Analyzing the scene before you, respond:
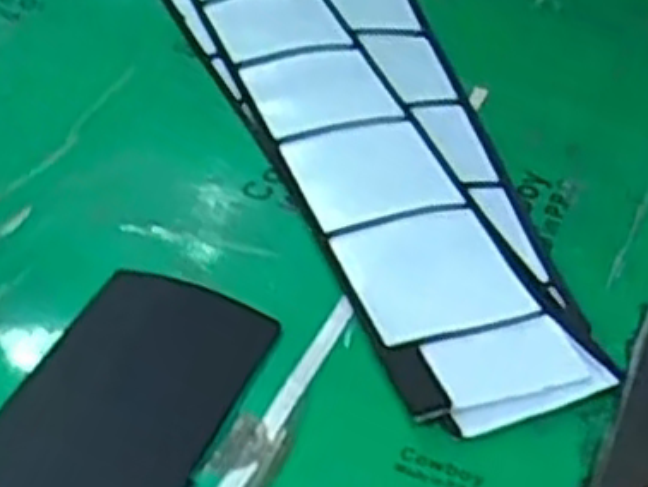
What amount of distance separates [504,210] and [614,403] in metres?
0.153

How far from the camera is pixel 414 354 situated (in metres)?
0.564

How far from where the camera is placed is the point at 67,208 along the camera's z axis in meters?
0.668

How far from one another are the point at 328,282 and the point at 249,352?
0.068m

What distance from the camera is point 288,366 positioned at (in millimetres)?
571

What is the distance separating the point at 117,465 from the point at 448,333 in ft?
0.595

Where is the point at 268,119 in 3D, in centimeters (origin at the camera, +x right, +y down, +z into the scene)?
(-3.6, -8.0, 73.8)

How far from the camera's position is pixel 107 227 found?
2.162 feet

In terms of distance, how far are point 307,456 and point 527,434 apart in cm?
10.8

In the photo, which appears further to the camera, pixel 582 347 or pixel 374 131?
pixel 374 131

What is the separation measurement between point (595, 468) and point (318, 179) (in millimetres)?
248

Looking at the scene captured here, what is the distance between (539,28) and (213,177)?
0.334 meters

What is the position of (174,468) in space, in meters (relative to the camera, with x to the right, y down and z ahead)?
(-0.069, 0.103, 0.511)

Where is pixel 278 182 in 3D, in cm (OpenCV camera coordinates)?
(-2.7, -3.7, 68.5)

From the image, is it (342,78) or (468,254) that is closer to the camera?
(468,254)

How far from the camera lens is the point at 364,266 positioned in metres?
0.616

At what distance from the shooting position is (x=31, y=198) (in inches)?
26.51

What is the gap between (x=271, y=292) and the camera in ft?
2.022

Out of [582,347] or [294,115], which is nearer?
[582,347]

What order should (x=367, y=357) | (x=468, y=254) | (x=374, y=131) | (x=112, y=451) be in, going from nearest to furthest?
1. (x=112, y=451)
2. (x=367, y=357)
3. (x=468, y=254)
4. (x=374, y=131)

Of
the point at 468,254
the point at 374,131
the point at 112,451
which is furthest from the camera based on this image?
the point at 374,131

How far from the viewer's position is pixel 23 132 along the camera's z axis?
72.7cm

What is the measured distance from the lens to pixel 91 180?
690 mm
